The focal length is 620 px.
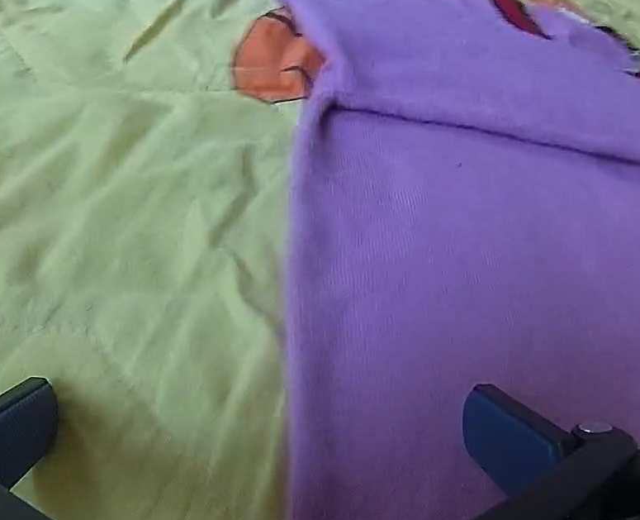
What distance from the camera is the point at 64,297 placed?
16.3 centimetres

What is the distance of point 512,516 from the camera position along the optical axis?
0.072 metres

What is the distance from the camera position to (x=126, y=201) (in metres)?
0.195

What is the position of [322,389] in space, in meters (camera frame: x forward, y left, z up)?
(0.162, -0.001, -0.035)

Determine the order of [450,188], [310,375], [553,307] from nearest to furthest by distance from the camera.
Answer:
[310,375] → [553,307] → [450,188]

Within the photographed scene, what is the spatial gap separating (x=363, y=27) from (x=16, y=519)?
0.967 feet

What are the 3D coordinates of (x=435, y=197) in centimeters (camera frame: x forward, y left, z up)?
(23.5, -4.5, 2.4)

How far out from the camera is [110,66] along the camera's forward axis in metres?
0.250

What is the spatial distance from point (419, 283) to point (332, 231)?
3.4cm

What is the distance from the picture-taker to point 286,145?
23.9cm

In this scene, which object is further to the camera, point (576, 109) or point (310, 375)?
point (576, 109)

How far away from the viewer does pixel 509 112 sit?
0.292 m

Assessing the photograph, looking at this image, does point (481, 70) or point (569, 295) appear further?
point (481, 70)

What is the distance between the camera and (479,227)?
0.751 ft

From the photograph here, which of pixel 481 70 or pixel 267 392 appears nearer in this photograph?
pixel 267 392

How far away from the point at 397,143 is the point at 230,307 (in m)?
0.116

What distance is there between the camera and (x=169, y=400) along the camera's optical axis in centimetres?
15.1

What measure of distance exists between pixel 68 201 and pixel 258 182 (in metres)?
0.068

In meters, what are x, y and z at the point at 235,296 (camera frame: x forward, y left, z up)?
(0.180, 0.025, -0.011)

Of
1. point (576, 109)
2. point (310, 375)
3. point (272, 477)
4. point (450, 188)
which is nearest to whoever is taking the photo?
point (272, 477)

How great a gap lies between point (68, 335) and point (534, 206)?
0.623 feet

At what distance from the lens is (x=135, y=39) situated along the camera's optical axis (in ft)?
0.892
